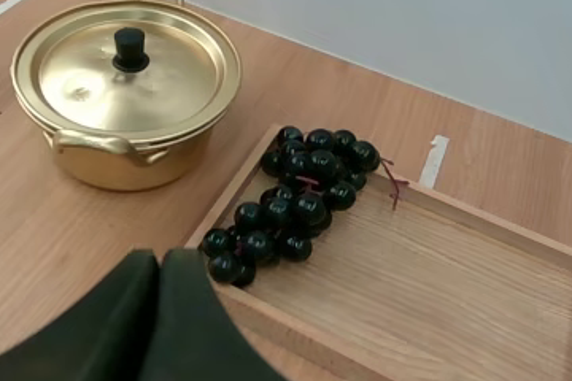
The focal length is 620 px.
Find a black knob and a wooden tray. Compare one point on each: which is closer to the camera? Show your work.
Black knob: pixel (131, 59), depth ≈ 45.3 cm
Wooden tray: pixel (456, 313), depth ≈ 40.9 cm
Depths: 40.9 < 45.3
Closer to the camera: wooden tray
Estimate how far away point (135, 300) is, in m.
0.091
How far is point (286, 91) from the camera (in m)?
0.579
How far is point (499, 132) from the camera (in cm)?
56.1
